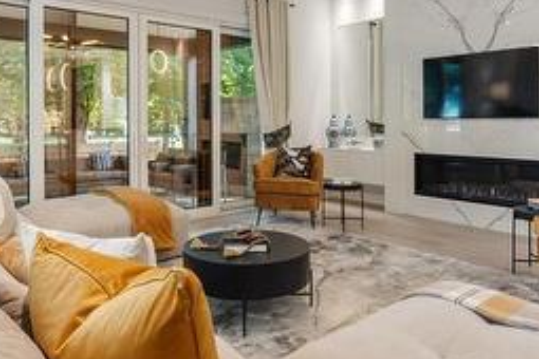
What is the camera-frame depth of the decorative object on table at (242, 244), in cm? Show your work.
Edges: (221, 246), (268, 239)
True size across the line of sight ≈ 27.3 cm
Size in pixels = √((268 - 221)² + (246 - 239)²) = 48 px
Focal length ≈ 490 px
Distance from the camera = focal length × true size / size in pixels = 490 × 27.3 / 48 = 278.7 cm
